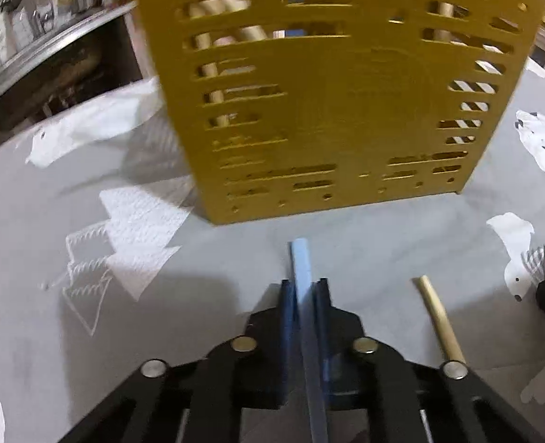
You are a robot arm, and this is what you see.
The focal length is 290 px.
how far the wooden stick @ (440, 319) from the yellow perforated utensil holder @ (327, 92)
Measure in cm. Number only.
10.8
depth of the surface at (258, 334)
Measure in cm. Number only.
8.8
Okay, the light blue spoon @ (306, 295) versus the yellow perforated utensil holder @ (327, 92): which one's closer to the camera?
yellow perforated utensil holder
The wooden stick @ (440, 319) is less than 5 cm from camera, true?
no
please estimate depth for the tablecloth @ (68, 295)
Measure in cm. Number only.
12.9
What's the camera depth reading for the surface at (509, 59)? Measure in cm. Number only.
7.6
Need depth of the surface at (521, 87) from the camera. Measure in cm. Number only.
22.1
Which has the larger depth value, the surface at (135, 175) or the surface at (396, 141)?
surface at (135, 175)
